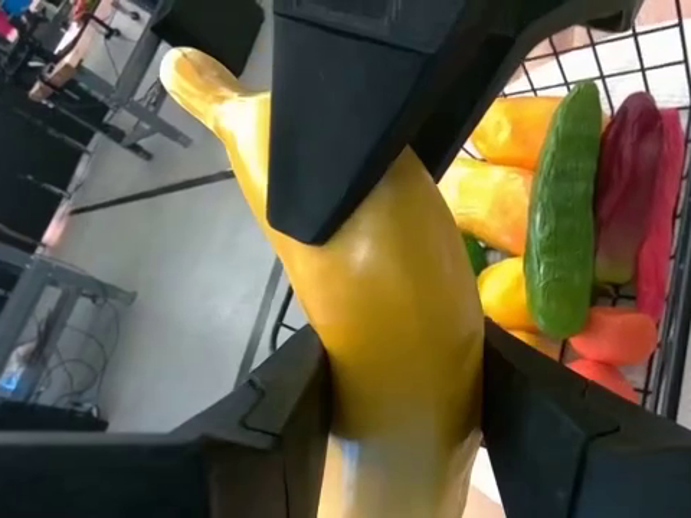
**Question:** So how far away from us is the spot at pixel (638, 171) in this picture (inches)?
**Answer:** 10.8 in

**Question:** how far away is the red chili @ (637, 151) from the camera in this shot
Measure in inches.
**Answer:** 10.9 in

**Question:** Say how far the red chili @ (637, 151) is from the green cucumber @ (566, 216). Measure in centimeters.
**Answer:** 6.6 cm

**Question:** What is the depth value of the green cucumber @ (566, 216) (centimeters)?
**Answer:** 26.5 cm

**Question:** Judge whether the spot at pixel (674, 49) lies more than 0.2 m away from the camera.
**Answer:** Yes

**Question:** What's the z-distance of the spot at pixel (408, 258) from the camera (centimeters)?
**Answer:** 8.3 cm

